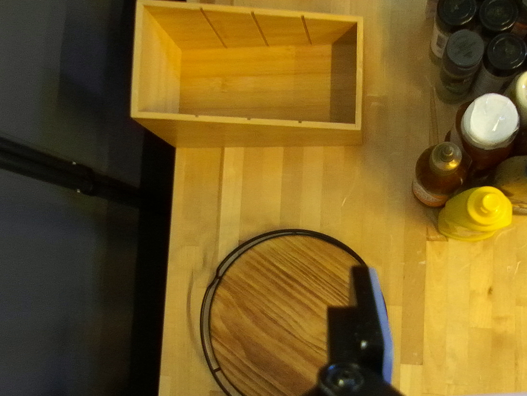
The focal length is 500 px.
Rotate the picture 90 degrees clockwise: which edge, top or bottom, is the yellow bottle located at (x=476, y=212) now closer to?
Bottom.
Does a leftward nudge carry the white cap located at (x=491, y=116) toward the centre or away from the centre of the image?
Toward the centre.
